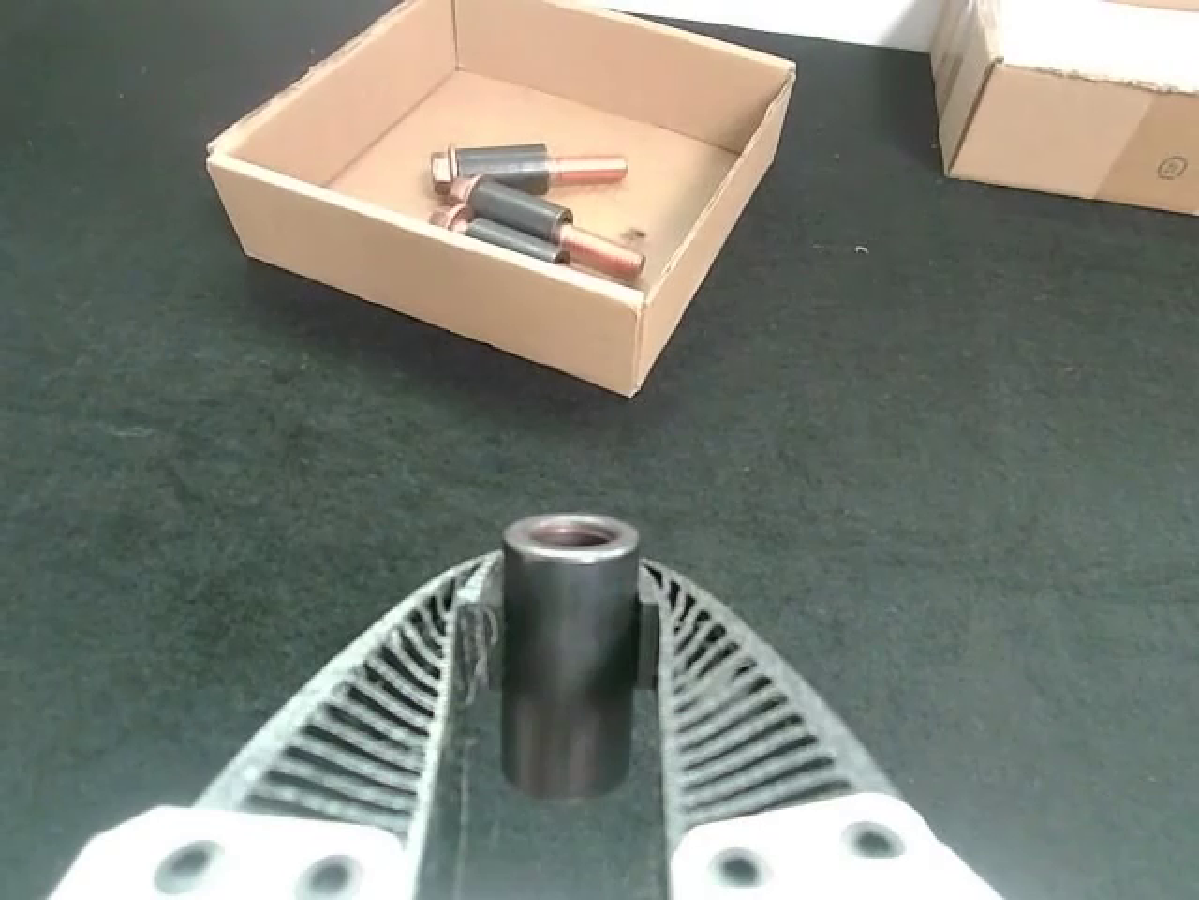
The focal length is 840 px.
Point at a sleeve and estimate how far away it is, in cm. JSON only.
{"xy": [566, 685], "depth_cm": 11.8}
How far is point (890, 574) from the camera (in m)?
0.24
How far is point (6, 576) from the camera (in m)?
0.22
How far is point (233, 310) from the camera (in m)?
0.29
